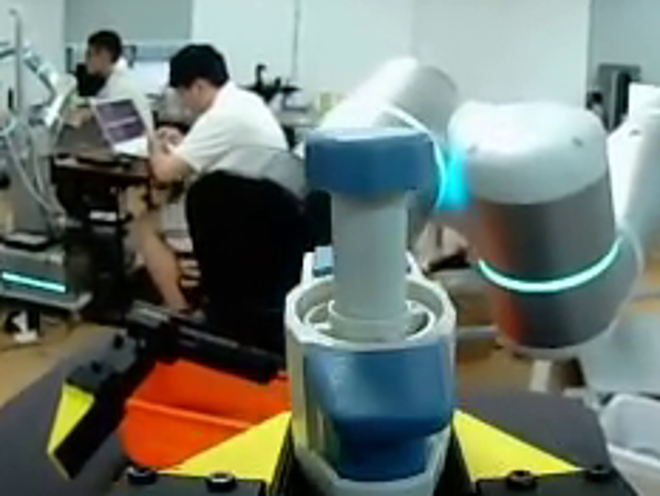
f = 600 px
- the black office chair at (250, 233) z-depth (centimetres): 25.6
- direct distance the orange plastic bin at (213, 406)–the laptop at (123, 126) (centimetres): 222.9
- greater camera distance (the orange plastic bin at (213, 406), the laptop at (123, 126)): laptop
